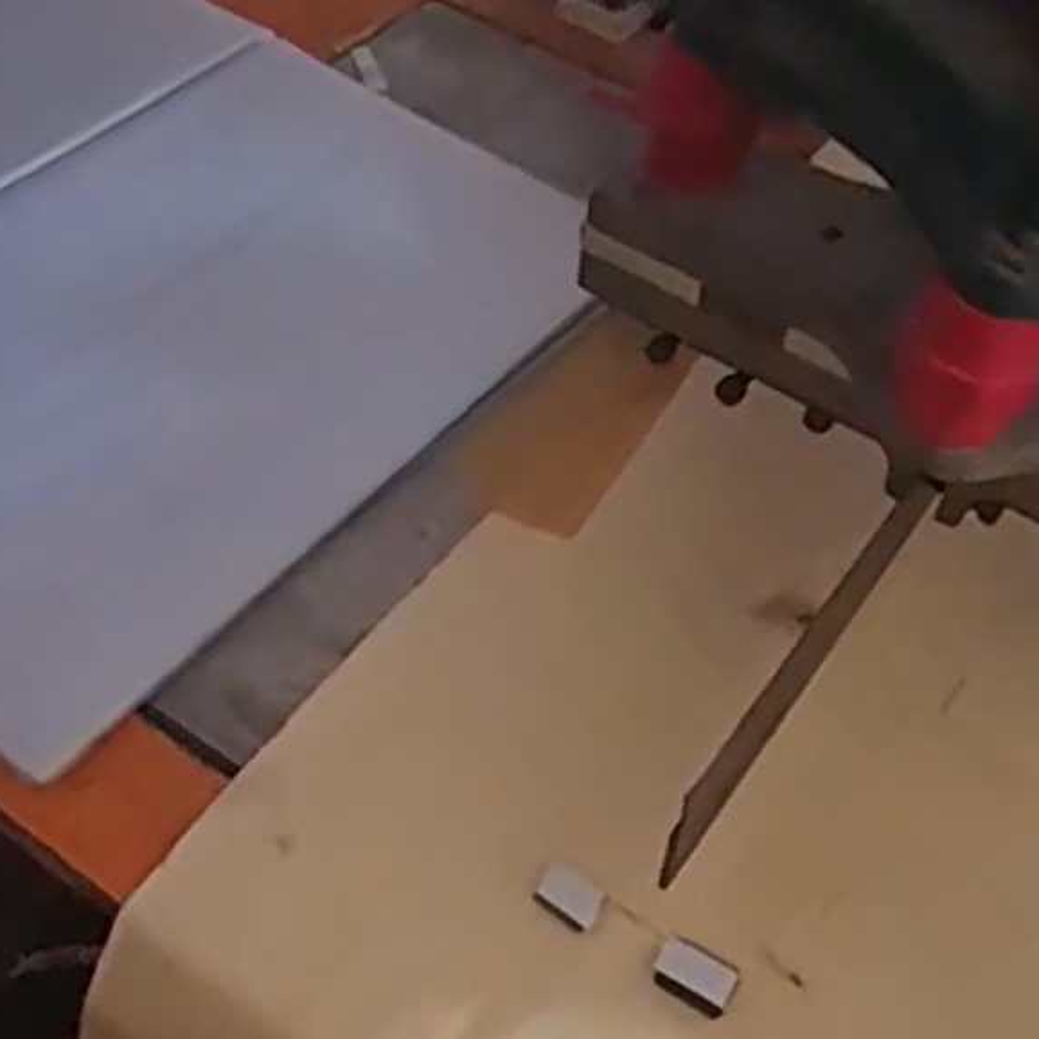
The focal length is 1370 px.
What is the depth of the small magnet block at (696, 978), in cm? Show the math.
Opposite edges: (657, 951), (732, 998)
Actual size ≈ 2.5 cm
Size in the image = sqrt((732 - 657)^2 + (998 - 951)^2) = 89 px
Distance from the camera = focal length * actual size / size in the image = 1370 * 2.5 / 89 = 38.5 cm
